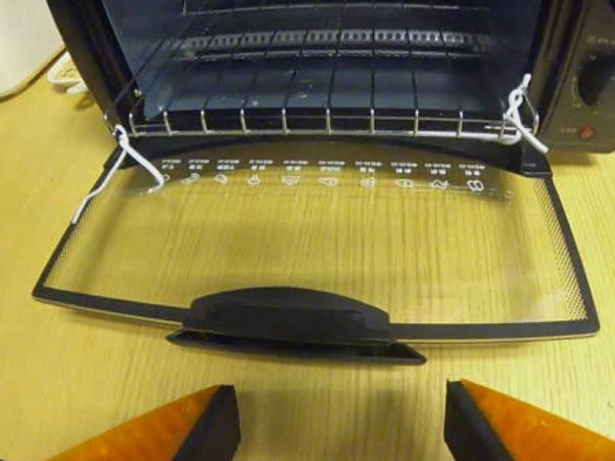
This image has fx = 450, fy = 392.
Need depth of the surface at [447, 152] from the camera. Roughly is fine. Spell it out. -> twenty-five centimetres
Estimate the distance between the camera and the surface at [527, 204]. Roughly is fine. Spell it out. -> twenty-five centimetres
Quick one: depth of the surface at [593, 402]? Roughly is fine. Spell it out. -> seventeen centimetres
